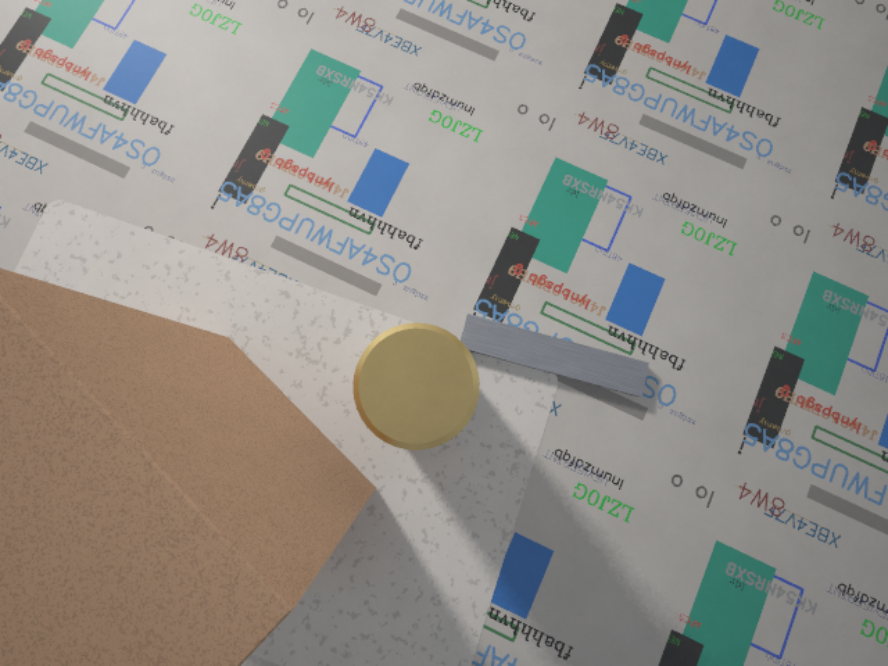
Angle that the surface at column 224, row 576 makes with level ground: 0 deg
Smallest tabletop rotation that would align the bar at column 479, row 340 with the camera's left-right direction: 15 deg
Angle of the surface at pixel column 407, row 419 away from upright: 90 deg
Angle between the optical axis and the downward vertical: 8 deg
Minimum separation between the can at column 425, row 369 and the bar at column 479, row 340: 8 mm
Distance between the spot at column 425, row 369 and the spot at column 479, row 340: 114 mm
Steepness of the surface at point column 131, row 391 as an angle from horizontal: 90 deg
